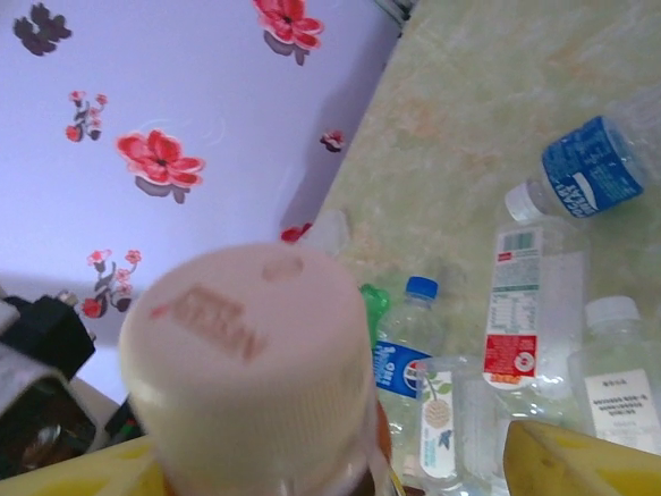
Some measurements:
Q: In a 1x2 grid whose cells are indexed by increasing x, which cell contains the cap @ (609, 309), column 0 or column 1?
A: column 1
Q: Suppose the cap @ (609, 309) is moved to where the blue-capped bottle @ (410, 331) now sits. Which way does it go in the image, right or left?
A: left
